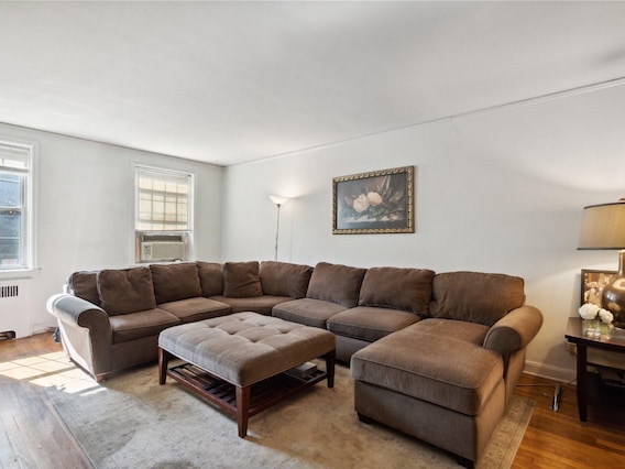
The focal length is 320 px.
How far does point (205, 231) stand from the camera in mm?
5443

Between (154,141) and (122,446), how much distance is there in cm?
351

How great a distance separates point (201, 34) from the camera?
6.34 feet

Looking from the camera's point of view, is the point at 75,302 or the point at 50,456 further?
the point at 75,302

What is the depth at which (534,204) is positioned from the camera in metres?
2.66

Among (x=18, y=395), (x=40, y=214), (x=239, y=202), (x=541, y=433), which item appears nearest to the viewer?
(x=541, y=433)

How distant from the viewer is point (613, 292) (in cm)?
202

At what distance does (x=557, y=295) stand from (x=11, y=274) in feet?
18.0

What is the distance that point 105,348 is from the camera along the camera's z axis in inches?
102

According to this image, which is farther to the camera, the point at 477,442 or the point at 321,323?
the point at 321,323

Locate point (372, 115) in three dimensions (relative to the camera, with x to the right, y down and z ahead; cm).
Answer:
(60, -119, 312)

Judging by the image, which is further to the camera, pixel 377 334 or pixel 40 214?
pixel 40 214

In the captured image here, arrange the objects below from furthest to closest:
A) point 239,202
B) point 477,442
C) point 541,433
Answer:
point 239,202 → point 541,433 → point 477,442

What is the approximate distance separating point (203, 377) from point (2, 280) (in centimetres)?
289

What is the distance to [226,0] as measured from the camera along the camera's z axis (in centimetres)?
164

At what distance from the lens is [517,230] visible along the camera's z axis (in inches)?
108

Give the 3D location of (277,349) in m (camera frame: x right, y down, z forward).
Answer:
(-0.22, 0.75, 2.07)

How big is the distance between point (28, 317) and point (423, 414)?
435 cm

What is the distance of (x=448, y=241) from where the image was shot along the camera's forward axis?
124 inches

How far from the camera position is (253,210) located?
16.8ft

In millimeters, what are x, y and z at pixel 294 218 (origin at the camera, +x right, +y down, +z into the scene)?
(-253, -229, 4554)

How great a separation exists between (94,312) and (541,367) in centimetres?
371

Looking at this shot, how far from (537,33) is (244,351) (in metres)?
2.61
